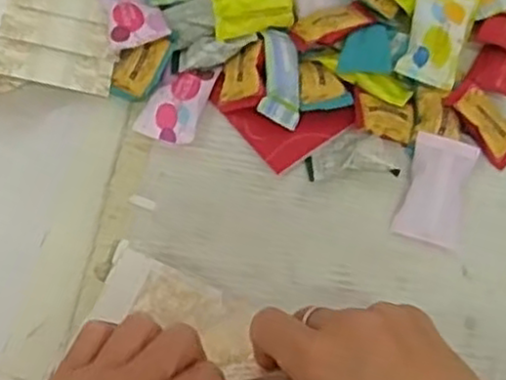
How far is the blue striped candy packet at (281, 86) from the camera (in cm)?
44.5
